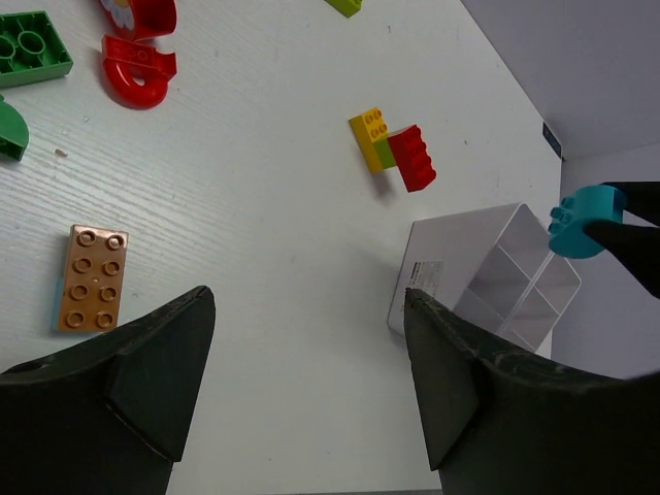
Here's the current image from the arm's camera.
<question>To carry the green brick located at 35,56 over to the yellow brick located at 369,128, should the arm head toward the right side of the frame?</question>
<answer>Yes.</answer>
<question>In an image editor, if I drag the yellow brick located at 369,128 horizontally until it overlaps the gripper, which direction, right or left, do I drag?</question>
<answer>Left.</answer>
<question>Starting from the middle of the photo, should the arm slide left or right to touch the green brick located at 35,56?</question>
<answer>Left.</answer>
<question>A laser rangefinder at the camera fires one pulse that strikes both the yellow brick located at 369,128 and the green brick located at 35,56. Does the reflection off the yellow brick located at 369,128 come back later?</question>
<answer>Yes.</answer>
